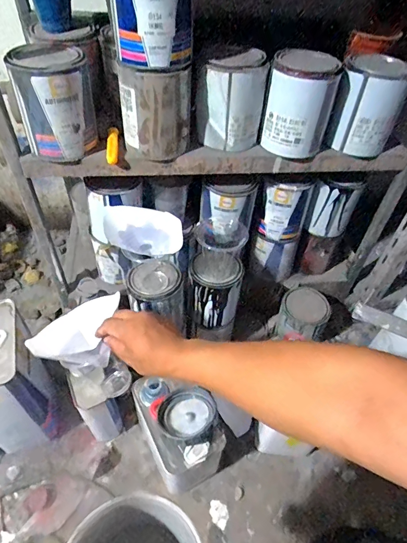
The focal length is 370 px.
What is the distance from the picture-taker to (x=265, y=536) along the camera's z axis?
0.659 m

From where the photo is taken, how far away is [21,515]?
65.9 centimetres

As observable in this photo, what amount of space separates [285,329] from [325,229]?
0.241m

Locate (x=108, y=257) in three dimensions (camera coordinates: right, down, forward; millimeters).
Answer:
(-203, -30, 792)

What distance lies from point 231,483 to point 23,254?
0.820 m

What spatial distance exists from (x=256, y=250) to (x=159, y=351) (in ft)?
1.480

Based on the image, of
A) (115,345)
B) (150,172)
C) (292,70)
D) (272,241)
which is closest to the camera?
(115,345)

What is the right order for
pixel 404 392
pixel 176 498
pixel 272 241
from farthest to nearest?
1. pixel 272 241
2. pixel 176 498
3. pixel 404 392

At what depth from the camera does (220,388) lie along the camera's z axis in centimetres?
39.9

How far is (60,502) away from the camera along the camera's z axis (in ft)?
2.150

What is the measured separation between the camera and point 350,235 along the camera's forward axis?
0.814 m

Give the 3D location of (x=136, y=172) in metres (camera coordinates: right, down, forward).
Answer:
(-0.109, -0.162, 0.606)

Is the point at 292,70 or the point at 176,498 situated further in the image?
the point at 176,498

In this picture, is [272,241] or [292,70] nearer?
[292,70]

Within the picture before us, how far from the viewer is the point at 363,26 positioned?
24.34 inches

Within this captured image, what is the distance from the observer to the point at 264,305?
91.8cm

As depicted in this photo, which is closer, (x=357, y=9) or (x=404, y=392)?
(x=404, y=392)

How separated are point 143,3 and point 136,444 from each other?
731 mm

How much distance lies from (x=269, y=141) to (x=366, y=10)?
0.862 ft

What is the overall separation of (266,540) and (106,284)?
60.5 cm

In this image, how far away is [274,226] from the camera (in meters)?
0.763

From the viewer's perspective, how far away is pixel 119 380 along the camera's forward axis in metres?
0.610

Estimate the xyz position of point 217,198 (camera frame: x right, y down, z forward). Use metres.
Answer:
(0.027, -0.135, 0.688)
